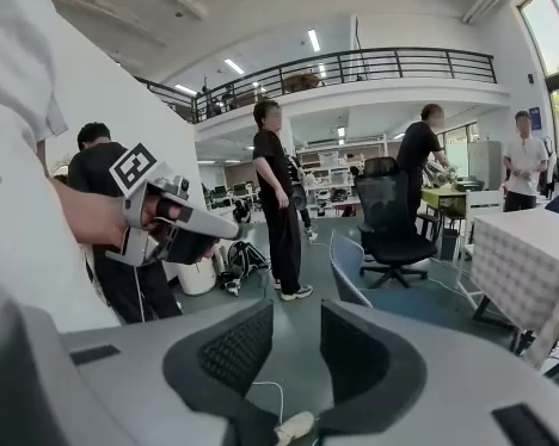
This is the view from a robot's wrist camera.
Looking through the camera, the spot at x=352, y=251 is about 0.81 m away.
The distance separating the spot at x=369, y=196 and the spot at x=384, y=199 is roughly 0.14 m.
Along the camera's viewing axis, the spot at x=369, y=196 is 1.46 m out.
